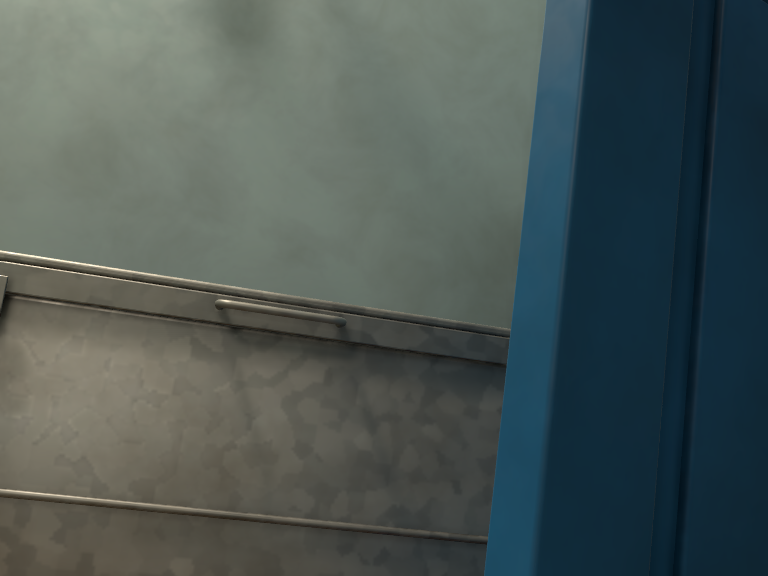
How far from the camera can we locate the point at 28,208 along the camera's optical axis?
47.91 inches

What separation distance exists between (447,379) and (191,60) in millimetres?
855

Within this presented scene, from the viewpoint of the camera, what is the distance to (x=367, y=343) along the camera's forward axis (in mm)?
732

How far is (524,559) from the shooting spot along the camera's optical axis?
30.2 centimetres

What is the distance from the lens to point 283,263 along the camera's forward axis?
1.291m

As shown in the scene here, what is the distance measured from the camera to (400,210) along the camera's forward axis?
1344 mm

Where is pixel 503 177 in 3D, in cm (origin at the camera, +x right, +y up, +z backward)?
(23.2, 21.4, -139.2)

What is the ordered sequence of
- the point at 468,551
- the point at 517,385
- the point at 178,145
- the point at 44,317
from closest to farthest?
the point at 517,385
the point at 44,317
the point at 468,551
the point at 178,145

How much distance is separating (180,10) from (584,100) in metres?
1.160

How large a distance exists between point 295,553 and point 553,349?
48.1 cm

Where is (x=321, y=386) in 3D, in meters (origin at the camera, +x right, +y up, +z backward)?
(-0.063, -0.099, -0.723)

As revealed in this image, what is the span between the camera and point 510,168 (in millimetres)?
1397

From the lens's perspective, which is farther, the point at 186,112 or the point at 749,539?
the point at 186,112

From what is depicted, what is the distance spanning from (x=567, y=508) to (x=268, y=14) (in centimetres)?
122.8

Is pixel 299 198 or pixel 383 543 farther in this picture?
pixel 299 198

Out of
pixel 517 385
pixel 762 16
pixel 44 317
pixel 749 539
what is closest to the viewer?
pixel 517 385

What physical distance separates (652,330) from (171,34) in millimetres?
1184

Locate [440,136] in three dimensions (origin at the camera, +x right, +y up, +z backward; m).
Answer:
(0.108, 0.291, -1.376)

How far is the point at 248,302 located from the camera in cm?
71.3

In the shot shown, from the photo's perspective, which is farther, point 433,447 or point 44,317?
point 433,447

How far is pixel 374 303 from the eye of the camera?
4.314ft

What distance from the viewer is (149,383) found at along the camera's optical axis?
0.692 metres

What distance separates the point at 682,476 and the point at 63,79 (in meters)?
1.226
